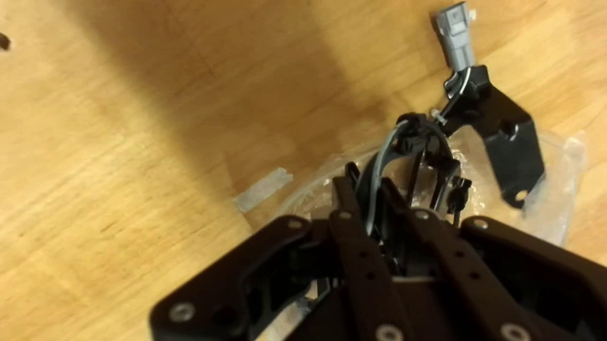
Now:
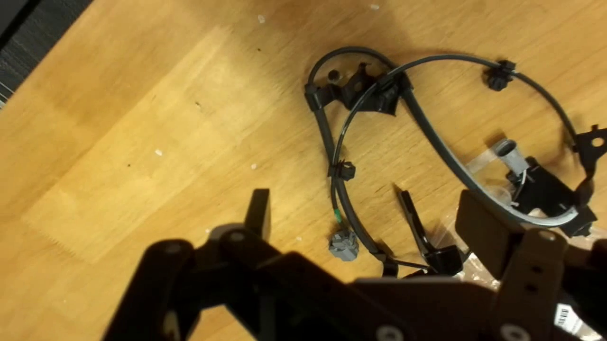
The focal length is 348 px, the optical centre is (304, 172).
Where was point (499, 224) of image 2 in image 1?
on the gripper
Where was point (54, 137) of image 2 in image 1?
out of view
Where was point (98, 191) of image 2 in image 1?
out of view
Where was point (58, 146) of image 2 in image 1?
out of view
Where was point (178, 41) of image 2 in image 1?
out of view
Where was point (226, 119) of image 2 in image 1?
out of view
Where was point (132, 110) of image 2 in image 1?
out of view
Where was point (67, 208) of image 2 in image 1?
out of view
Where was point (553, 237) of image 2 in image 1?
on the gripper
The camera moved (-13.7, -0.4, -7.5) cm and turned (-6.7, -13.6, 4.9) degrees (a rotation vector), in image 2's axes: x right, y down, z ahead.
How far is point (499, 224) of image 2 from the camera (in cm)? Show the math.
In image 1: it moves with the camera, so can't triangulate
Depth by eye ~ 12.9 cm
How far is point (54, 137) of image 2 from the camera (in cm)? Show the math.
In image 1: out of view, so can't triangulate
Depth by eye ~ 29.1 cm
